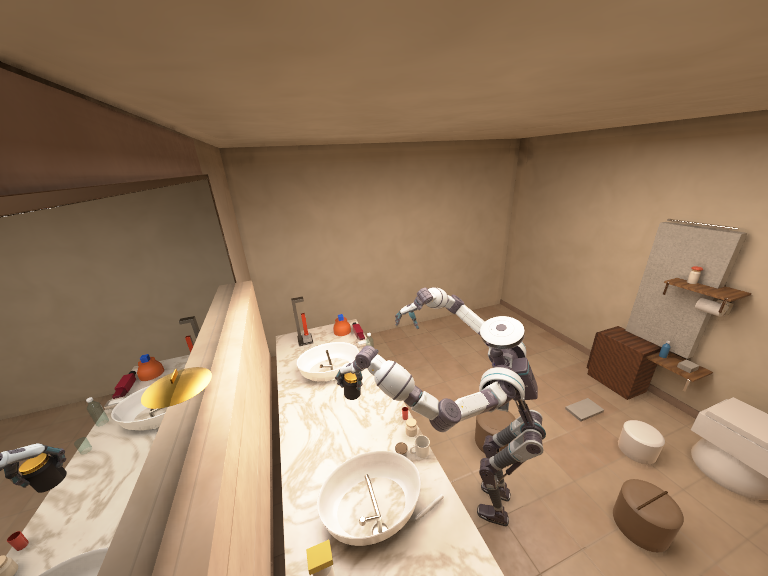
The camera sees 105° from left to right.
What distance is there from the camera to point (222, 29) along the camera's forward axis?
0.50m

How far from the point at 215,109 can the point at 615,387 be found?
4.25m

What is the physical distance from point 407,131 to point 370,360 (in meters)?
1.96

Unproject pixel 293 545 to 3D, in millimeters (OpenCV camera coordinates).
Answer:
(-417, 1185, 1354)

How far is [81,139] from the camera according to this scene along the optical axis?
760 mm

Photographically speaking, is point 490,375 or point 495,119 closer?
point 490,375

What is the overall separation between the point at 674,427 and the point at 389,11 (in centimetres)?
406.5

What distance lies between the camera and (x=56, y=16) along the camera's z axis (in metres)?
0.43

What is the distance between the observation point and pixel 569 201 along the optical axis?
12.361ft

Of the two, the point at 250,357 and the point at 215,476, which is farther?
the point at 250,357

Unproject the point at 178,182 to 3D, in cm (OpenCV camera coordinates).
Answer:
(-98.8, -50.7, 141.4)

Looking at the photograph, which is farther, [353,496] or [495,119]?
[495,119]

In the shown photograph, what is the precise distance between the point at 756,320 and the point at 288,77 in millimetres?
3786

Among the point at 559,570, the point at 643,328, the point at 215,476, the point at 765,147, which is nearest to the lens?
the point at 215,476

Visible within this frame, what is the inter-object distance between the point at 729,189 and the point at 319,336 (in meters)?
3.79

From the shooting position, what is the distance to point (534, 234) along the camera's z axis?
438.0 centimetres

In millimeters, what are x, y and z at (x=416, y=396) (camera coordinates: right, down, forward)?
(143, 478, 1296)

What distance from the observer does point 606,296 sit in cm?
353.7

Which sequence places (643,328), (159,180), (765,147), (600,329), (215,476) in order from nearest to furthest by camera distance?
(215,476) → (159,180) → (765,147) → (643,328) → (600,329)

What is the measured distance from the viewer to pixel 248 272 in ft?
11.86

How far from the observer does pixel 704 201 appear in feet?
8.48

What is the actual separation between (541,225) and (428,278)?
178.2cm

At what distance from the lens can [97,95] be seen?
2.829ft
